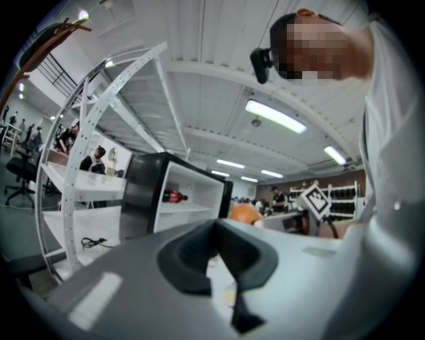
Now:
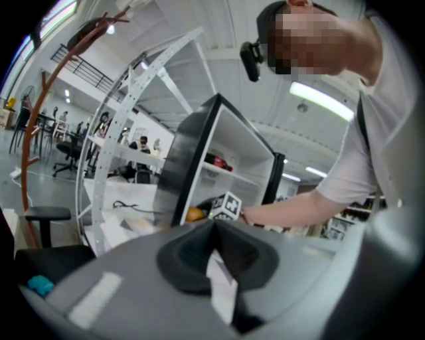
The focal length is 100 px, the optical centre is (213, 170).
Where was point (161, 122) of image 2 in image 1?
[116, 139]
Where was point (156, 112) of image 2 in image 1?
[111, 130]
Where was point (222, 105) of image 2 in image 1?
[171, 162]
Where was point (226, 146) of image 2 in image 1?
[181, 177]
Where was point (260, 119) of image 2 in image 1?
[218, 130]
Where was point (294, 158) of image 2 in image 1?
[250, 163]
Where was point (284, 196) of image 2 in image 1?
[245, 196]
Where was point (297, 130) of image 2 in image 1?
[251, 140]
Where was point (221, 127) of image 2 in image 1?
[173, 170]
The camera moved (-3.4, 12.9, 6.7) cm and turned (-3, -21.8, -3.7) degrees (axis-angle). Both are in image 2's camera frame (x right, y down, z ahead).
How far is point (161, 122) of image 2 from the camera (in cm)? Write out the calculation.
In image 1: (116, 139)
Lens distortion: too large to triangulate
Depth ≈ 100.7 cm
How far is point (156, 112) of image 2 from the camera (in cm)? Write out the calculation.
In image 1: (111, 130)
Lens distortion: too large to triangulate
Depth ≈ 78.8 cm
